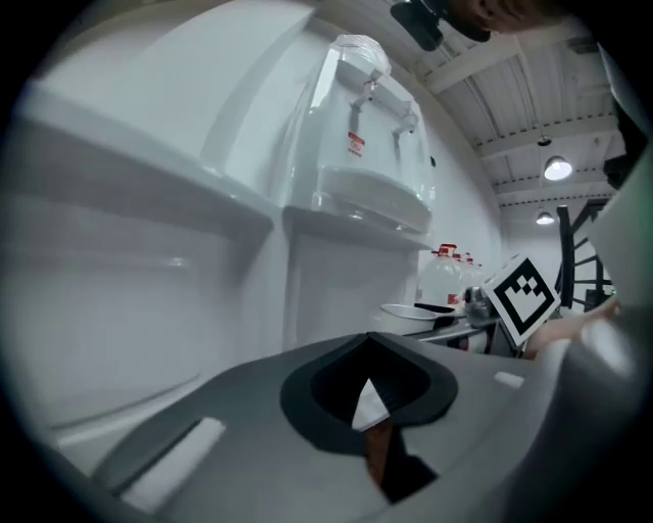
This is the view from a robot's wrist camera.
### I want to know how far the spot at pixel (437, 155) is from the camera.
1.154 meters

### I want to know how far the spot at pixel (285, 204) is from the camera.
0.151 meters

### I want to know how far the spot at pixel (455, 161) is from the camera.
1.406 meters

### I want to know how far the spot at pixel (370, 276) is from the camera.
0.285 meters

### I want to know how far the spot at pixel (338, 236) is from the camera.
0.222 meters

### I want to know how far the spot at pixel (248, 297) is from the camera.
0.143 meters

